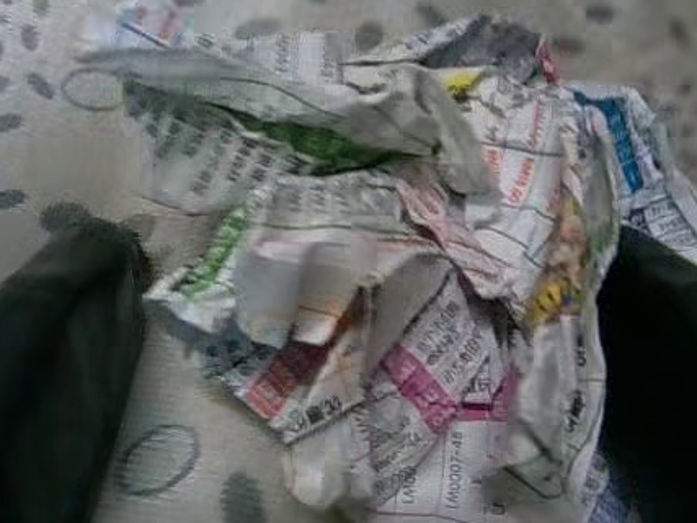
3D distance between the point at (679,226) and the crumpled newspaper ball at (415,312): 5.4 cm
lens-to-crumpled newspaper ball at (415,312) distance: 8.6 cm
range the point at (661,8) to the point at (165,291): 12.8 cm
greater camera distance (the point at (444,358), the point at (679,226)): the point at (679,226)
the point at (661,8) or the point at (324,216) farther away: the point at (661,8)
